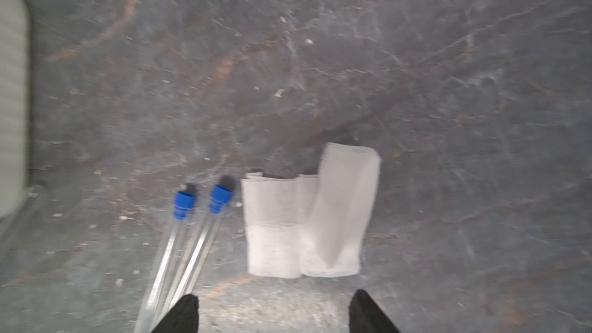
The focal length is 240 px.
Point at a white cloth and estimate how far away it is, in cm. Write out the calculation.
Location: (305, 214)
Edges: (244, 212), (371, 209)
Apparent span = √((371 - 244)² + (212 - 209)²) = 127 px
True span ≈ 10.5 cm
Distance from the camera = focal length × true span / apparent span = 240 × 10.5 / 127 = 19.8 cm
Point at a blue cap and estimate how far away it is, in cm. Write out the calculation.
Location: (221, 194)
Edges: (212, 212), (224, 188)
Apparent span = √((224 - 212)² + (212 - 188)²) = 27 px
True span ≈ 2.3 cm
Distance from the camera = focal length × true span / apparent span = 240 × 2.3 / 27 = 20.4 cm
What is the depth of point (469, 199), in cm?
17.9
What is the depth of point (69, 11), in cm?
23.8
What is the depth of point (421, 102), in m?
0.186
